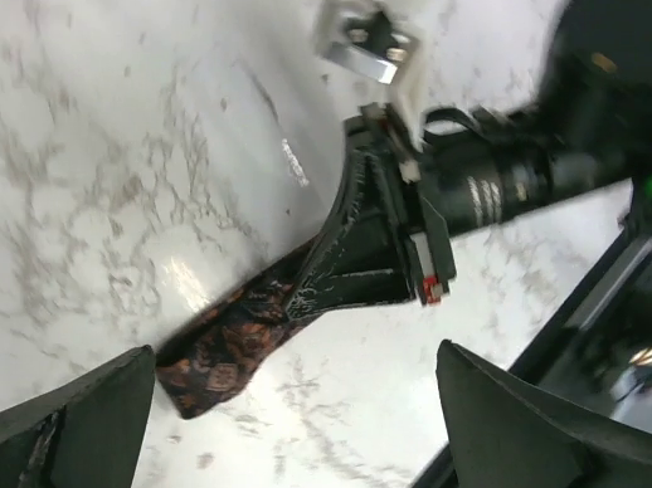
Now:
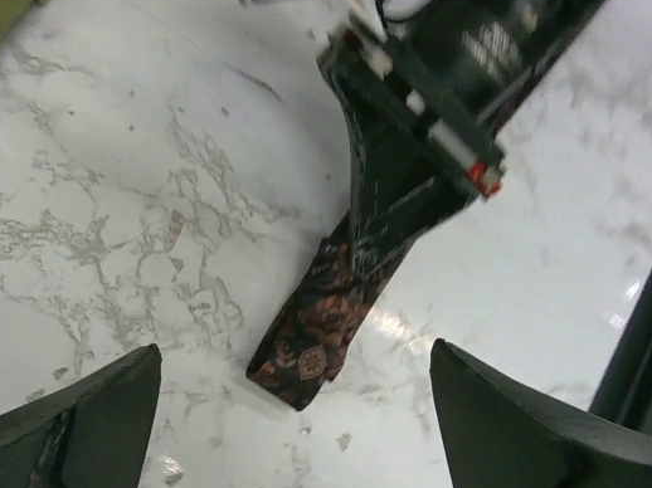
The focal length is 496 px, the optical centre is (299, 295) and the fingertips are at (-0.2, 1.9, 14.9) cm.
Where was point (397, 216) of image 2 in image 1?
[344, 283]
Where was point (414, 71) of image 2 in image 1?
[428, 187]
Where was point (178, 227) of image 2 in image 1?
[132, 192]
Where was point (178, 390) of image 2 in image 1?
[63, 357]
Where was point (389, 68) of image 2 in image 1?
[416, 178]
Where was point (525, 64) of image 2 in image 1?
[500, 219]
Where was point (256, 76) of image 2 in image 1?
[265, 87]
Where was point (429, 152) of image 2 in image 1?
[401, 250]
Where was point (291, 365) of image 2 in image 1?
[204, 371]
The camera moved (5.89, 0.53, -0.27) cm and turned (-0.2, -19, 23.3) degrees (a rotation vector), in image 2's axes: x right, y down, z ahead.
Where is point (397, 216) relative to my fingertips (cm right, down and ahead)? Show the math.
In image 1: (344, 283)
Lens distortion: small
Corrected for the turn = (344, 283) rotated by (0.2, 19, -23.3) degrees = (507, 227)
Shift in x = 507 - 397 = 110 px
Pixels from centre = 507 - 299 = 208 px
Depth = (focal length * move right - pixels from centre * move ahead) / shift = (496 * 5.89 - 208 * (-0.27)) / 110 = (2921.44 - (-56.16)) / 110 = 2977.6 / 110 = 27.1 cm
Right of the camera = (x - centre x) * depth / focal length = (397 - 299) * 27.1 / 496 = 5.4 cm
Down from the camera = (y - centre y) * depth / focal length = (216 - 295) * 27.1 / 496 = -4.3 cm
From the fingertips = (right, down, depth) - fingertips = (5.4, -4.3, 27.1) - (-0.2, 1.9, 14.9) = (5.6, -6.2, 12.2) cm
Would the fingertips close on that exact spot? no
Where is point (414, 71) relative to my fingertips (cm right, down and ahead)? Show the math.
In image 1: (428, 187)
Lens distortion: small
Corrected for the turn = (428, 187) rotated by (0.2, 19, -23.3) degrees = (557, 86)
Shift in x = 557 - 414 = 143 px
Pixels from centre = 557 - 299 = 258 px
Depth = (focal length * move right - pixels from centre * move ahead) / shift = (496 * 5.89 - 258 * (-0.27)) / 143 = (2921.44 - (-69.66)) / 143 = 2991.1 / 143 = 20.9 cm
Right of the camera = (x - centre x) * depth / focal length = (414 - 299) * 20.9 / 496 = 4.8 cm
Down from the camera = (y - centre y) * depth / focal length = (71 - 295) * 20.9 / 496 = -9.4 cm
From the fingertips = (right, down, depth) - fingertips = (4.8, -9.4, 20.9) - (-0.2, 1.9, 14.9) = (5.0, -11.3, 6.0) cm
Would the fingertips close on that exact spot? no
